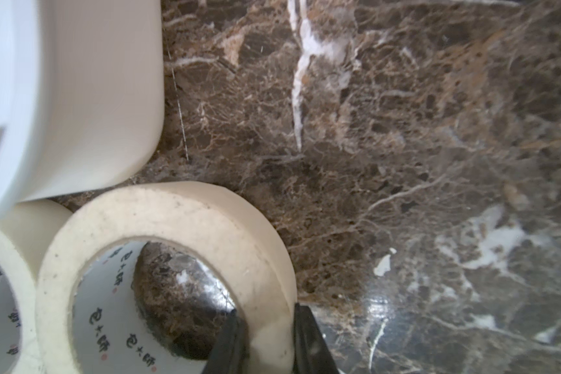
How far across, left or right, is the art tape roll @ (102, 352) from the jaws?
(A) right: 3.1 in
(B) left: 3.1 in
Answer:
B
